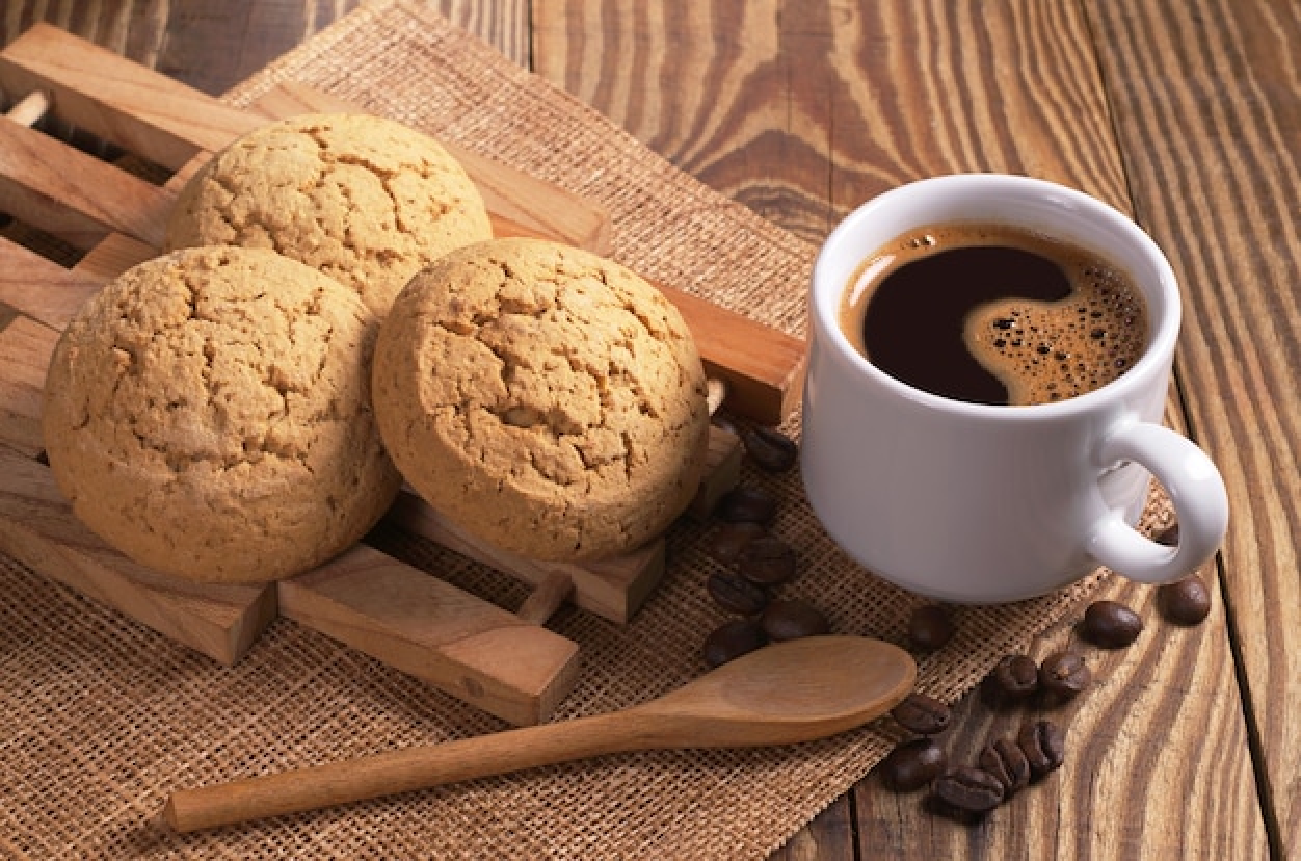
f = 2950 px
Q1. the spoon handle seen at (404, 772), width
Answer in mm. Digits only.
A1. 8

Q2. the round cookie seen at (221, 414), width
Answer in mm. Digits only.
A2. 74

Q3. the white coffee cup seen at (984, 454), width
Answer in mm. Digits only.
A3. 86

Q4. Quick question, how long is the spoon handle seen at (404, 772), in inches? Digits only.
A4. 3.9

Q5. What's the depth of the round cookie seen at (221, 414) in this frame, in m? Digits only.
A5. 0.591

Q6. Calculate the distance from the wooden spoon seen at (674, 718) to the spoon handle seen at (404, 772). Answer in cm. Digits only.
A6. 5.5

